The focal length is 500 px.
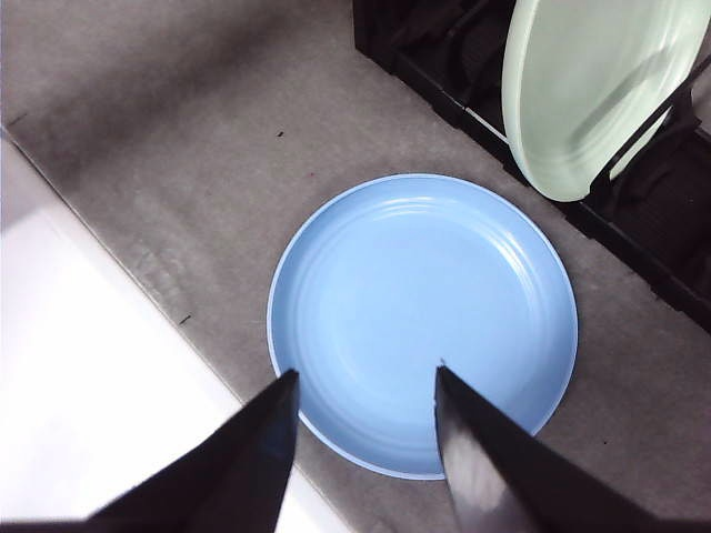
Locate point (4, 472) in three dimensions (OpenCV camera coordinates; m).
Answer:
(-0.233, 0.135, 0.323)

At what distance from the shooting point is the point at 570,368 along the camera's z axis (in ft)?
1.02

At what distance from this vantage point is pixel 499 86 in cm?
37.5

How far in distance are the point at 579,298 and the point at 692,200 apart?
0.10 meters

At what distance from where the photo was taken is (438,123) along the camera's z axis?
0.39m

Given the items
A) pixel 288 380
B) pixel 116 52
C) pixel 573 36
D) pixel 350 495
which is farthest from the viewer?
pixel 116 52

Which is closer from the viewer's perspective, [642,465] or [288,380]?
[288,380]

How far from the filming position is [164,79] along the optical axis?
1.332ft

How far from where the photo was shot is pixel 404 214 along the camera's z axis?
0.36 metres

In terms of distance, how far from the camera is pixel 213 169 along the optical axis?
38.3cm

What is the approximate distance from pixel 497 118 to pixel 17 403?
385 mm

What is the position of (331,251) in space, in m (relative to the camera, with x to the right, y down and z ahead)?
(-0.023, -0.010, 0.356)

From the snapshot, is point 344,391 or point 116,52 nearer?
point 344,391

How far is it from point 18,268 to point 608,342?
418 millimetres

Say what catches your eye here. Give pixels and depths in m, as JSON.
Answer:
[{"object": "green plate", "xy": [589, 89], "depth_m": 0.337}]

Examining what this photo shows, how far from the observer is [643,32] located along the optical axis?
0.34 meters

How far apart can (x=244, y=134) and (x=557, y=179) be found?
0.762 feet

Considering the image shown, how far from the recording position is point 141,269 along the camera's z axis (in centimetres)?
36.1
